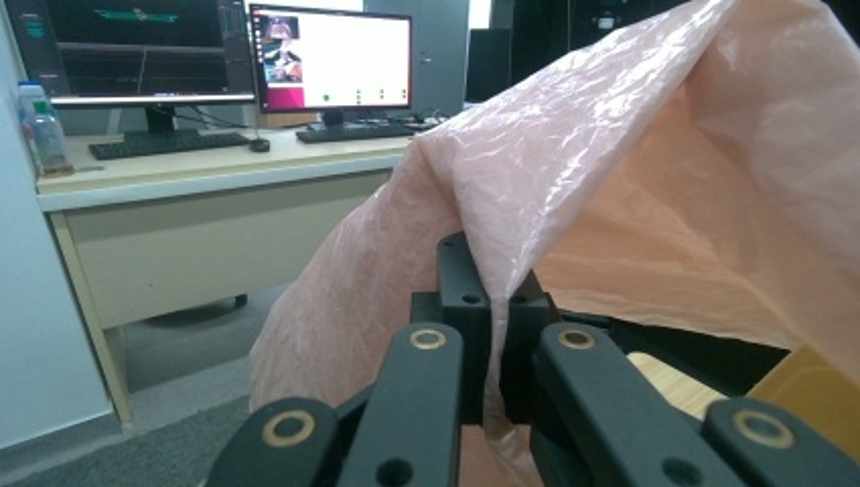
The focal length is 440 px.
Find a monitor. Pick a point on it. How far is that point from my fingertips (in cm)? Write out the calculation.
Where the fingertips would meet: pixel (472, 268), depth ≈ 11.2 cm
Monitor: pixel (333, 55), depth ≈ 160.3 cm
Forward = object depth - fingertip depth = 160.3 - 11.2 = 149.1 cm
Right of the fingertips ≈ -36.5 cm
Down from the fingertips ≈ -69.1 cm
Distance = √(forward² + right² + down²) = √(149.1² + (-36.5)² + (-69.1)²) = 168.3 cm
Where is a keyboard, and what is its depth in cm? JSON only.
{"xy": [175, 143], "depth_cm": 134.4}
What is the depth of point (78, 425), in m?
1.189
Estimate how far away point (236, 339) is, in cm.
166.6
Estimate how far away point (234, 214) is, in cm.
126.5
